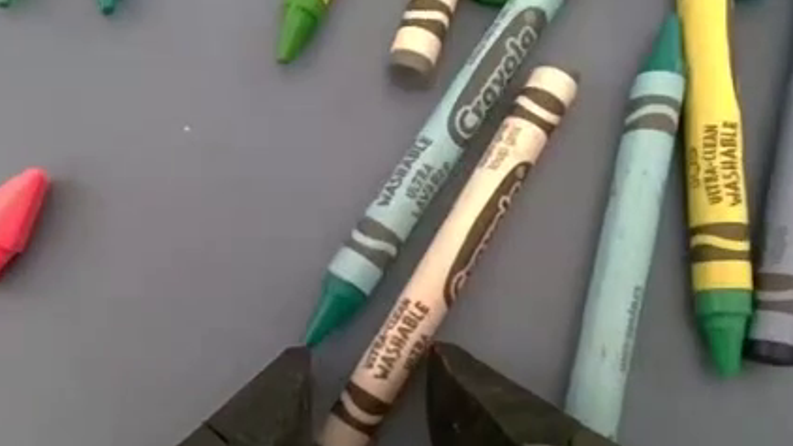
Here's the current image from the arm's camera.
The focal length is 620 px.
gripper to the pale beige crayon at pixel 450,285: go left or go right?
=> right
